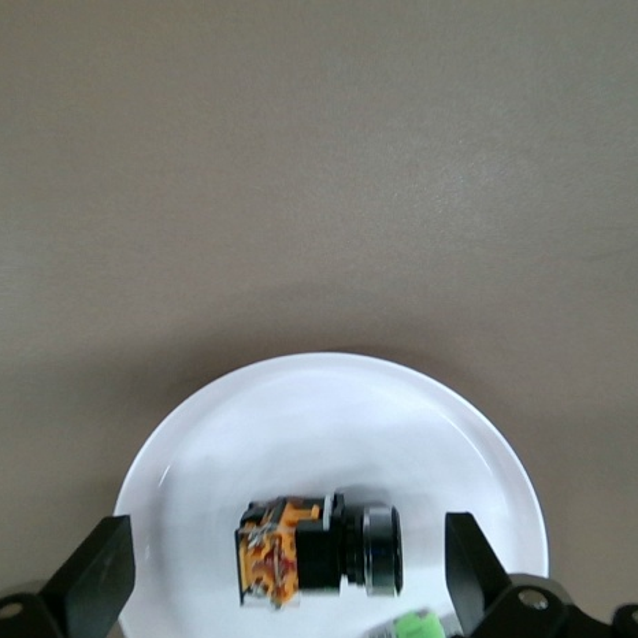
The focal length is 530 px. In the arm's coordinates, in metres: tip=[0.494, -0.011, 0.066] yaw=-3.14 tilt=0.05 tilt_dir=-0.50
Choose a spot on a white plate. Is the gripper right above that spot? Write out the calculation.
White plate: pixel (307, 423)
Where the gripper would land: (304, 452)
Error right in the image ≈ 0.002 m
Error up in the image ≈ 0.013 m
Image right, in the arm's axes = (cos(yaw), sin(yaw)) = (cos(-3.14), sin(-3.14)) = (-1.000, -0.002)
Image up, in the arm's axes = (-sin(yaw), cos(yaw)) = (0.002, -1.000)
Move = error right · image right + error up · image up = 0.002 · (-1.000, -0.002) + 0.013 · (0.002, -1.000) = (-0.002, -0.013) m
New position = tip + move = (0.494, -0.011) + (-0.002, -0.013) = (0.492, -0.024) m
Length of the move = √((-0.002)² + (-0.013)²) = 0.013 m
Lined up (within 0.02 m)? 0.013 < 0.02, so yes
